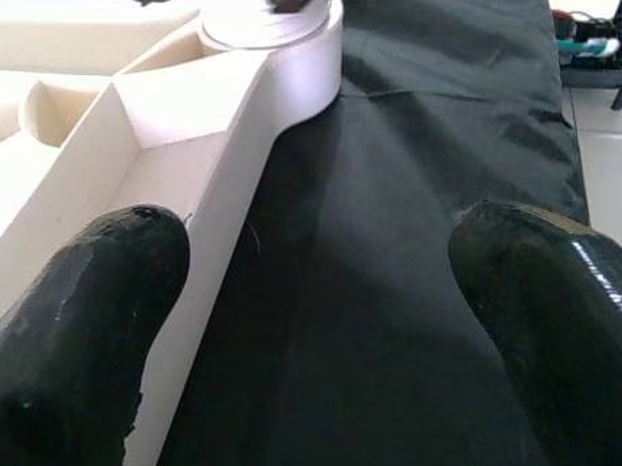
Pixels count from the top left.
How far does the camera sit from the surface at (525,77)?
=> 22.1cm.
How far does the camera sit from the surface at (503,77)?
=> 22.3cm.
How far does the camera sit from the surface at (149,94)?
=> 18.0cm.
